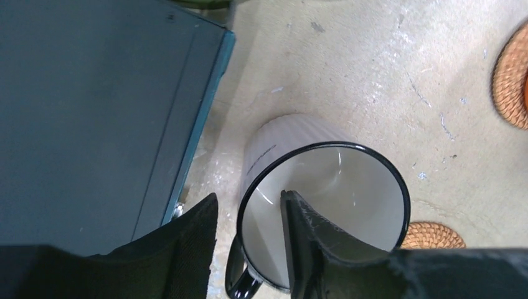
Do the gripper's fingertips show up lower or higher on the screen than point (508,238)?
higher
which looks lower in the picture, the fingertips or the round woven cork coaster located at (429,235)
the round woven cork coaster located at (429,235)
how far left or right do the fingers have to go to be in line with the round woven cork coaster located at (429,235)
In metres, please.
right 0.161 metres
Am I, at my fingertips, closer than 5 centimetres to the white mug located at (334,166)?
nope
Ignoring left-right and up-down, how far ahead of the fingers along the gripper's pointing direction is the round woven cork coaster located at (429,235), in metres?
0.030 metres
